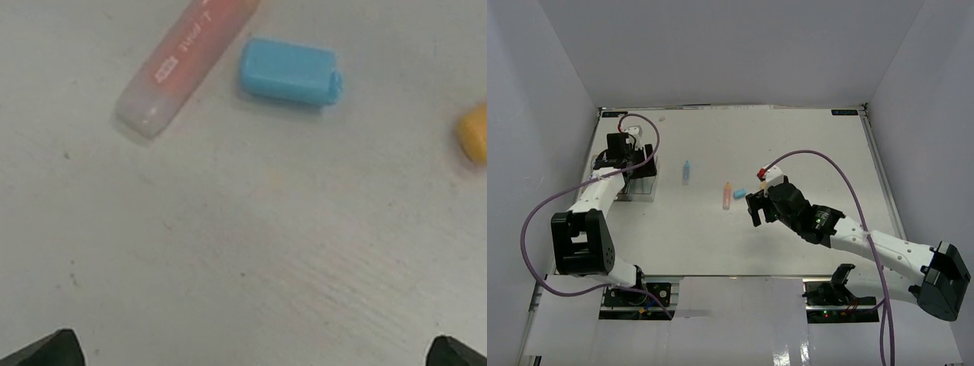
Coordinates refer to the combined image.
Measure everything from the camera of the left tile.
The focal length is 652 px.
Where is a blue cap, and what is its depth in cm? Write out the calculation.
Pixel: (287, 71)
Endpoints: (238, 65), (341, 83)
Size in pixels = √((341 - 238)² + (83 - 65)²) = 105 px
Real size ≈ 4.5 cm
Depth = focal length × real size / size in pixels = 652 × 4.5 / 105 = 27.9 cm
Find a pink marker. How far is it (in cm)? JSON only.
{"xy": [186, 37], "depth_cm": 28.4}
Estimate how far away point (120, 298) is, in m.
0.286
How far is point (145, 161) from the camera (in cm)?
29.2
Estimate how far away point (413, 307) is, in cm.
28.3
